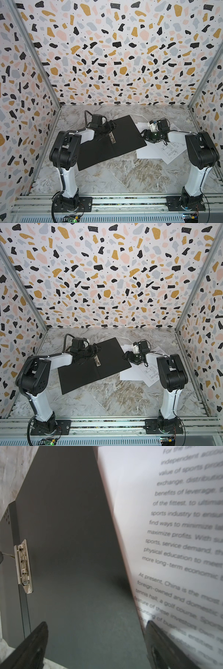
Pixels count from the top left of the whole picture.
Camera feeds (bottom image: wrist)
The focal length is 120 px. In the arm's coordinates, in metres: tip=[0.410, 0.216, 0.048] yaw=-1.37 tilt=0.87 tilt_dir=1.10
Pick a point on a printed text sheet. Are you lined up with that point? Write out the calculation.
Printed text sheet: at (201, 542)
Where the gripper would land, going straight down: (116, 615)
Error right in the image ≈ 0.061 m
Error up in the image ≈ 0.058 m
Image right, in the arm's axes = (cos(yaw), sin(yaw)) = (cos(-1.37), sin(-1.37)) = (0.199, -0.980)
Image up, in the arm's axes = (-sin(yaw), cos(yaw)) = (0.980, 0.199)
Move = error right × image right + error up × image up = 0.061 × (0.199, -0.980) + 0.058 × (0.980, 0.199) = (0.069, -0.048) m
New position = tip + move = (0.410, 0.216) + (0.069, -0.048) = (0.479, 0.168) m
Length of the move = √(0.069² + (-0.048)²) = 0.084 m
Lined up (within 0.02 m)? 0.084 ≥ 0.02, so no
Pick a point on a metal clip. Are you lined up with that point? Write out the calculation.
Metal clip: at (23, 566)
Where the gripper would land, going straight down: (116, 615)
Error right in the image ≈ -0.205 m
Error up in the image ≈ 0.038 m
Image right, in the arm's axes = (cos(yaw), sin(yaw)) = (cos(-1.37), sin(-1.37)) = (0.199, -0.980)
Image up, in the arm's axes = (-sin(yaw), cos(yaw)) = (0.980, 0.199)
Move = error right × image right + error up × image up = -0.205 × (0.199, -0.980) + 0.038 × (0.980, 0.199) = (-0.004, 0.208) m
New position = tip + move = (0.410, 0.216) + (-0.004, 0.208) = (0.406, 0.424) m
Length of the move = √((-0.004)² + 0.208²) = 0.208 m
Lined up (within 0.02 m)? 0.208 ≥ 0.02, so no
